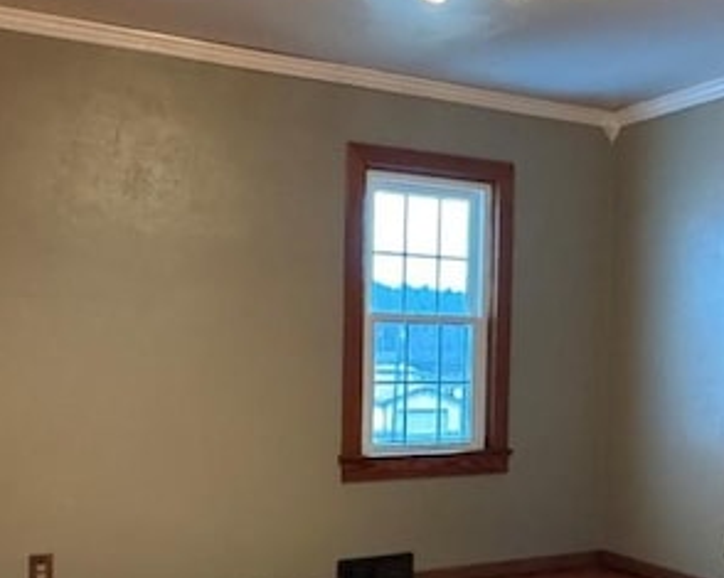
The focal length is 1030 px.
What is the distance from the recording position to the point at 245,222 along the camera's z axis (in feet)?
14.9

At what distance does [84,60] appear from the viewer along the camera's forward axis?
14.1 ft

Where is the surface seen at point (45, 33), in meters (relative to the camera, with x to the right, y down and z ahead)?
(-1.18, -0.96, 4.21)

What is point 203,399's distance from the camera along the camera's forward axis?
4412 mm

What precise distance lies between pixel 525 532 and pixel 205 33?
2.77 meters

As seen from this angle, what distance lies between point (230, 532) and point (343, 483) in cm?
56

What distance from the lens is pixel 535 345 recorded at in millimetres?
5128

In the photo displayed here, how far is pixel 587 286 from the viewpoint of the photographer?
17.3 feet

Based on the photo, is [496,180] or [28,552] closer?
[28,552]

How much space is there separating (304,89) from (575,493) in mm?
2412

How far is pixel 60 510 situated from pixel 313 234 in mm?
1568

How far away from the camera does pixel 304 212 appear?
15.3ft

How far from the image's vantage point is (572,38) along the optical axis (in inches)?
160

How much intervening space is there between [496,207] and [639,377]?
113 centimetres

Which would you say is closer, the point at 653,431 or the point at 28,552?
the point at 28,552

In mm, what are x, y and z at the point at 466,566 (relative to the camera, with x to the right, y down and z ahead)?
(511, 1368, 4914)

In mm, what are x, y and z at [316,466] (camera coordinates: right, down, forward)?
(-201, 800, 4612)

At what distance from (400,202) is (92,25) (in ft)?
5.00

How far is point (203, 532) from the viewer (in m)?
4.38

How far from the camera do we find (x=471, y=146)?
16.5ft
